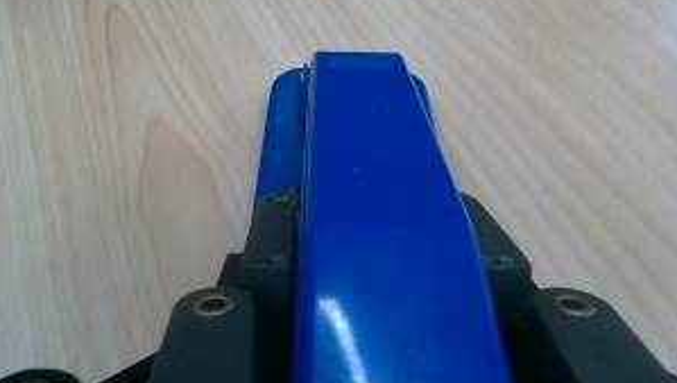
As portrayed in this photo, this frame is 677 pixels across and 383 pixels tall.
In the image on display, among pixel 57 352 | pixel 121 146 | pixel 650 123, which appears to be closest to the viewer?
pixel 57 352

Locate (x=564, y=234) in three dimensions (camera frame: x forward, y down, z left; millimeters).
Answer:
(145, 13, -66)

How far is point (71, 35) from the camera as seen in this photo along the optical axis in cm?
17.1

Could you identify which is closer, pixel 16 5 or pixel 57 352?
pixel 57 352

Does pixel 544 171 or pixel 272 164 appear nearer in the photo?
pixel 272 164

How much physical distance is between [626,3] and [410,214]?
7.08 inches

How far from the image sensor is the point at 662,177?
0.159m

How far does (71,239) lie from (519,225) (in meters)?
0.127

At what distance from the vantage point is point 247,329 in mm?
66

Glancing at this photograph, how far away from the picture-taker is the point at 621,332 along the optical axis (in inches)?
2.63

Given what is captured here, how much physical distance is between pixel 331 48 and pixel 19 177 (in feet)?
0.355

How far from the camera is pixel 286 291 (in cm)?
7.7

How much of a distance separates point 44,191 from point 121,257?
3.3 cm

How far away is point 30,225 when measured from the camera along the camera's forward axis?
0.133 meters

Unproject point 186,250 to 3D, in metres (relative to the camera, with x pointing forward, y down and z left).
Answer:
(0.132, 0.016, 0.041)

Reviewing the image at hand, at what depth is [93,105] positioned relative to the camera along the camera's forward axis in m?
0.156

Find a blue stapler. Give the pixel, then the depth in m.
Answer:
[390,273], 0.072 m

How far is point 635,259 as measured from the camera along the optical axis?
0.468ft
